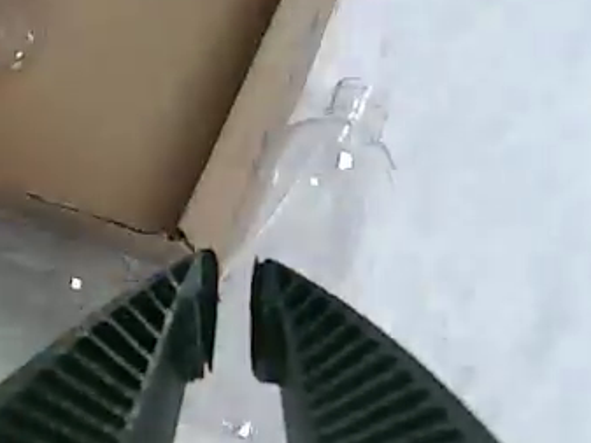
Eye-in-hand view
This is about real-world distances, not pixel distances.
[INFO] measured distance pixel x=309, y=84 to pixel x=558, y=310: 0.110 m
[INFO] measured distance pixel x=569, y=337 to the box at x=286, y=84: 0.116 m
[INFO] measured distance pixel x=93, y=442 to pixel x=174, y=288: 0.038 m
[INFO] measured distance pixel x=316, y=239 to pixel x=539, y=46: 0.104 m
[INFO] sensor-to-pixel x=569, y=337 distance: 0.243 m
